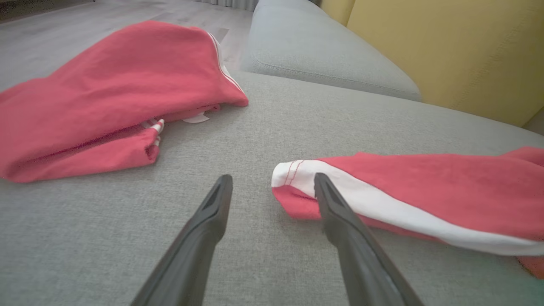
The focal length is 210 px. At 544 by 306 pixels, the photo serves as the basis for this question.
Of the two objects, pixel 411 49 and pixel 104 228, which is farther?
pixel 411 49

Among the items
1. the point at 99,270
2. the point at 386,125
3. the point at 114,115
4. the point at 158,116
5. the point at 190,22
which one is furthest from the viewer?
the point at 190,22

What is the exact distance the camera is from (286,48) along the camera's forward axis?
1.972 ft

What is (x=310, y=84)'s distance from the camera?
382 mm

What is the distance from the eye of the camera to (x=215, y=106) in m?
0.248

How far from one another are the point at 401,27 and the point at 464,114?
0.613m

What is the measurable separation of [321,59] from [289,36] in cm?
17.3

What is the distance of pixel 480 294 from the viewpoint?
15.0 cm

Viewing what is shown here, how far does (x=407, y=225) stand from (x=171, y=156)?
20.3cm

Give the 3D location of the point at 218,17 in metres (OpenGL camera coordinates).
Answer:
(-0.637, 1.709, -2.407)

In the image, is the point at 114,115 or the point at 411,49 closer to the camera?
the point at 114,115

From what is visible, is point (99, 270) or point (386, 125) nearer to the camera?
point (99, 270)

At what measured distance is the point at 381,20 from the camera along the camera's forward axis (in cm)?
97.1

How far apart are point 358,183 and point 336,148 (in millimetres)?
75

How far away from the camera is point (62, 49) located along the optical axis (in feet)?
3.764

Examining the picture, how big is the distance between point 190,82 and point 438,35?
0.815 m

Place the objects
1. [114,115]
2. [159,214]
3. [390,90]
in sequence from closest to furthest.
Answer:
[159,214]
[114,115]
[390,90]

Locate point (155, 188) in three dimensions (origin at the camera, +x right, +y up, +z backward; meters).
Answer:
(-0.094, -0.021, -0.165)

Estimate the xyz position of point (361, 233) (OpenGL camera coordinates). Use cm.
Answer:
(3.1, -2.5, -7.2)

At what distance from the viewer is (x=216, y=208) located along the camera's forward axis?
81 mm

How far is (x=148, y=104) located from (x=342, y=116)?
236mm

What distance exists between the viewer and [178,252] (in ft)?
0.208

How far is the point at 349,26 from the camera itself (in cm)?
131.5
